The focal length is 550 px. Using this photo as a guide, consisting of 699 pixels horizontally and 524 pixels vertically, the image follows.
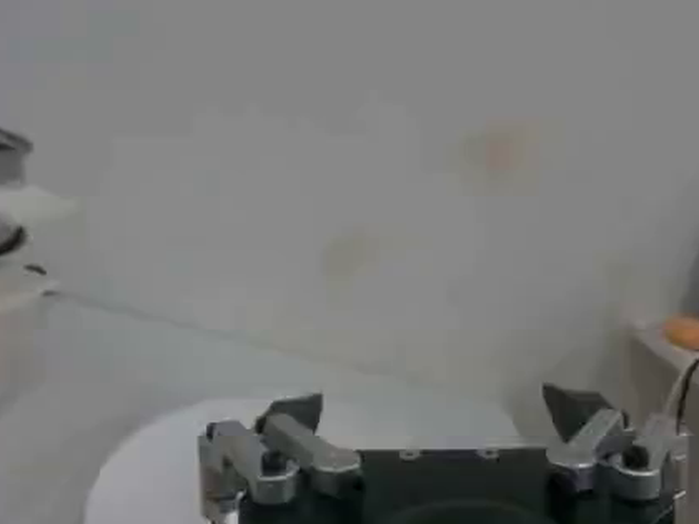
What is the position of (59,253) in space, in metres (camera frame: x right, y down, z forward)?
(-0.365, -0.010, 0.728)

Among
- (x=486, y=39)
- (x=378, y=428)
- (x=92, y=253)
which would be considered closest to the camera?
(x=378, y=428)

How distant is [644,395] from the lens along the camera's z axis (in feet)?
2.221

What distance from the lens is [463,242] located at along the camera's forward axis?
688 mm

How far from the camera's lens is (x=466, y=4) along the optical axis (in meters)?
0.634

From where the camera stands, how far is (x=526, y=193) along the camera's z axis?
672mm

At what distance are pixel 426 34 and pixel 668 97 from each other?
1.024 feet

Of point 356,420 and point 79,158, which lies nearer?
point 356,420

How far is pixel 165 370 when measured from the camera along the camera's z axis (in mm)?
611

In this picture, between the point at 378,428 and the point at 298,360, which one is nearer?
the point at 378,428

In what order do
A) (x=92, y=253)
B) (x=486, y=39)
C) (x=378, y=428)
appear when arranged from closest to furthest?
(x=378, y=428)
(x=486, y=39)
(x=92, y=253)

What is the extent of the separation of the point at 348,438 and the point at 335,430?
0.66 inches

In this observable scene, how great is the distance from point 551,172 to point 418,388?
32.7 centimetres

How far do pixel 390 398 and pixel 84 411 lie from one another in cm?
32.7

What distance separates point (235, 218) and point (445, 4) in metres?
0.364

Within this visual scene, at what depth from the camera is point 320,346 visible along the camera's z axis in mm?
727

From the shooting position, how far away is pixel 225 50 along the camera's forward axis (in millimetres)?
665

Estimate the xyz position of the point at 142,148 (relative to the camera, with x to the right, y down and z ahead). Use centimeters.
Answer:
(-25.1, -13.8, 69.7)

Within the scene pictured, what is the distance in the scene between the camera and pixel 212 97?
67.7 cm

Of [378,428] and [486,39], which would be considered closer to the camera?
[378,428]

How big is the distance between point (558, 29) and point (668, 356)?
1.337 ft

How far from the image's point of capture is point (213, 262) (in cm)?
71.5

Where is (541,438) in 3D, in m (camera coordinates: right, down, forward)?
(0.266, 0.244, 0.721)
